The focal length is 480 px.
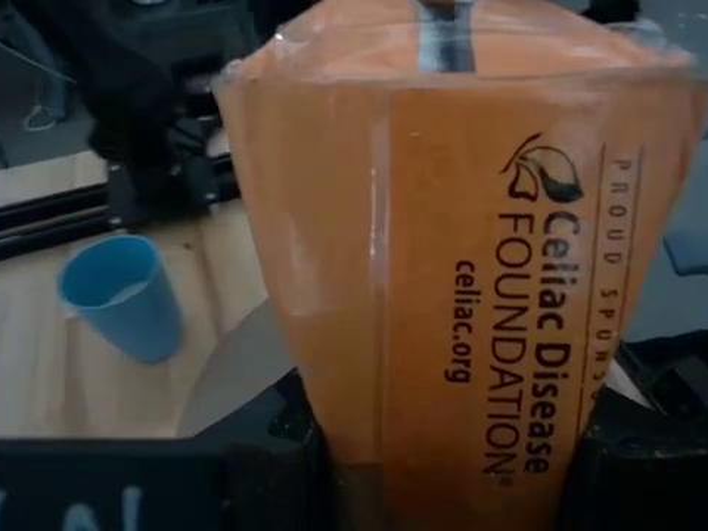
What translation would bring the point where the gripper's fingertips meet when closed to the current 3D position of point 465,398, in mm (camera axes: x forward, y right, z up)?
(-45, -3, 2)

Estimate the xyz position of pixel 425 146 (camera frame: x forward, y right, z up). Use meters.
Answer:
(0.052, 0.008, 0.013)

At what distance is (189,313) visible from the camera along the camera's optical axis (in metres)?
0.486

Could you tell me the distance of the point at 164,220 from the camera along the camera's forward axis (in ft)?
1.890

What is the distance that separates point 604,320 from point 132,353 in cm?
44.5

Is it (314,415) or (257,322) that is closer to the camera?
(314,415)

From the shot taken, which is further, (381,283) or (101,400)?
(101,400)

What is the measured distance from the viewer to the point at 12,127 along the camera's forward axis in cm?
233.4

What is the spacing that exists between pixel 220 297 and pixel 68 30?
275mm

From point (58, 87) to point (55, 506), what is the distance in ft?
9.785

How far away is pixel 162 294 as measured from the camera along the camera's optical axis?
0.406 m

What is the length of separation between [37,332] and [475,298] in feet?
1.761

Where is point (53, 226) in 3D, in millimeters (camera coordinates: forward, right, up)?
(567, -342, 44)

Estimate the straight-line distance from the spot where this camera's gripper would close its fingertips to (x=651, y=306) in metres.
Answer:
1.632

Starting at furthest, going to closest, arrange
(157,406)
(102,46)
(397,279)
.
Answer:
(102,46) > (157,406) > (397,279)

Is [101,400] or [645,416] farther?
[101,400]

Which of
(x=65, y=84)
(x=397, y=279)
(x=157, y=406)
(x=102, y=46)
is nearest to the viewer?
(x=397, y=279)

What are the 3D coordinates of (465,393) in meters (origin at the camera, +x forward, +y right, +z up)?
(0.063, 0.015, -0.017)

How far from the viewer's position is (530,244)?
0.184 ft

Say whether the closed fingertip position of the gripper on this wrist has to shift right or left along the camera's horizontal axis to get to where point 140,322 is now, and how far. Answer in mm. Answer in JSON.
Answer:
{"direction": "left", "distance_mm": 191}

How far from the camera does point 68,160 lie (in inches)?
26.27

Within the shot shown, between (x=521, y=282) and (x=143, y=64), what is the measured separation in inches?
20.63

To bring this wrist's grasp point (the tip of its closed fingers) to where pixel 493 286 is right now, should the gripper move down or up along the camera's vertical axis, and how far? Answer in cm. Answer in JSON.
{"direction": "up", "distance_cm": 1.8}

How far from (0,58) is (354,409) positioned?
3.593m

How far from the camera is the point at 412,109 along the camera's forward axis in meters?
0.050

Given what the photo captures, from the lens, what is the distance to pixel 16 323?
49.2 centimetres

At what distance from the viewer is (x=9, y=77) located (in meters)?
2.670
